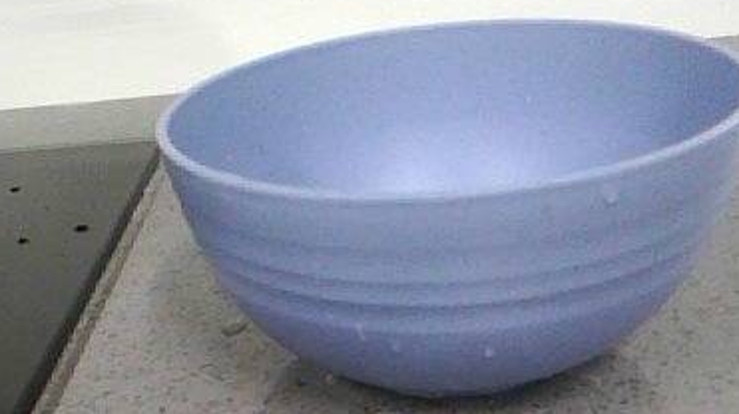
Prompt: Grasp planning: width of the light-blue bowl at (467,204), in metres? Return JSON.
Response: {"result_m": 0.122}

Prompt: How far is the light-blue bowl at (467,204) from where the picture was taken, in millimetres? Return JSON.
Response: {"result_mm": 188}

